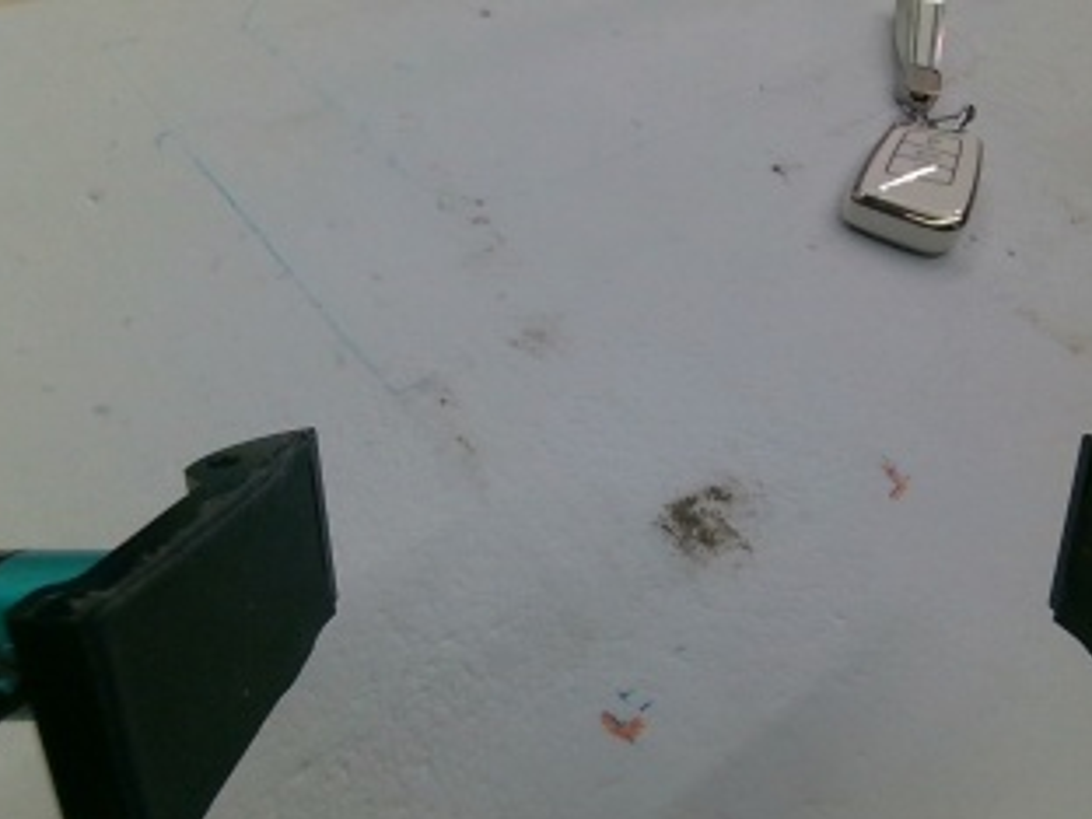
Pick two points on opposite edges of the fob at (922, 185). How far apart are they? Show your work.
Actual size ≈ 3.7 cm
Edges: (869, 164), (970, 204)
Apparent size = √((970 − 869)² + (204 − 164)²) = 109 px
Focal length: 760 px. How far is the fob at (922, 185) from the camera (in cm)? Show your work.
Depth = focal length × actual size / apparent size = 760 × 3.7 / 109 = 25.8 cm
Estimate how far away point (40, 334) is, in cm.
20.5
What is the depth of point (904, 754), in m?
0.162
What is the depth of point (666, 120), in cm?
30.0
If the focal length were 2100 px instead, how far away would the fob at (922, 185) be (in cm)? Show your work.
Depth = focal length × actual size / apparent size = 2100 × 3.7 / 109 = 71.3 cm
